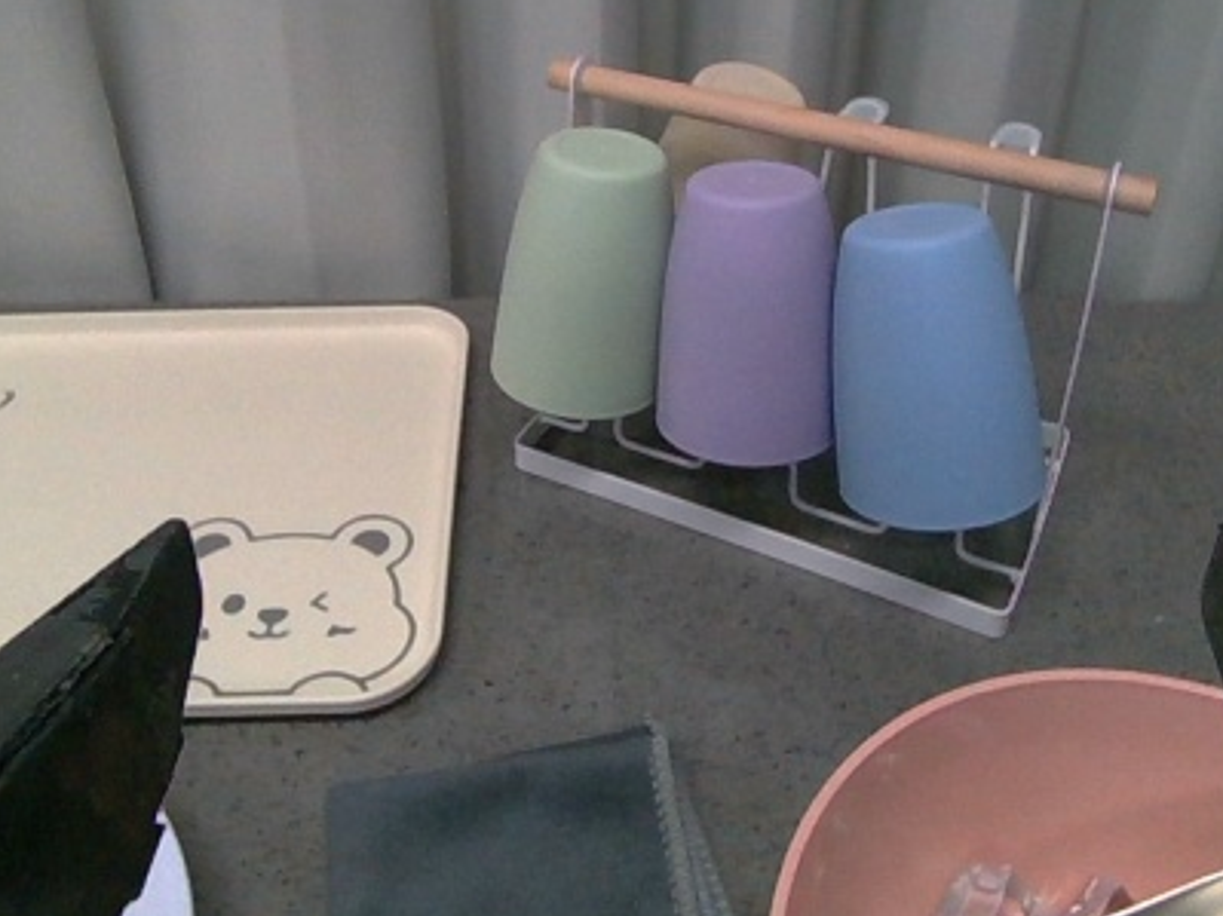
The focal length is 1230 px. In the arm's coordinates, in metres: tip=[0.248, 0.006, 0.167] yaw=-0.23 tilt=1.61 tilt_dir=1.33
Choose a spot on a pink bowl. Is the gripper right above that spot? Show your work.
Pink bowl: pixel (1071, 776)
Where the gripper would land: below the picture
Offset right in the picture ≈ 0.127 m
Offset up in the picture ≈ 0.163 m
Picture right, in the arm's axes = (cos(yaw), sin(yaw)) = (cos(-0.23), sin(-0.23)) = (0.974, -0.228)
Picture up, in the arm's axes = (-sin(yaw), cos(yaw)) = (0.228, 0.974)
Move = offset right × picture right + offset up × picture up = 0.127 × (0.974, -0.228) + 0.163 × (0.228, 0.974) = (0.161, 0.130) m
New position = tip + move = (0.248, 0.006) + (0.161, 0.130) = (0.409, 0.136) m
Distance to move = √(0.161² + 0.130²) = 0.207 m
Lined up (within 0.02 m)? 0.207 ≥ 0.02, so no
